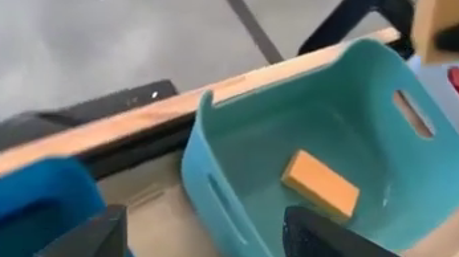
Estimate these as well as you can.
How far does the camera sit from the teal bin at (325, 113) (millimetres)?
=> 396 mm
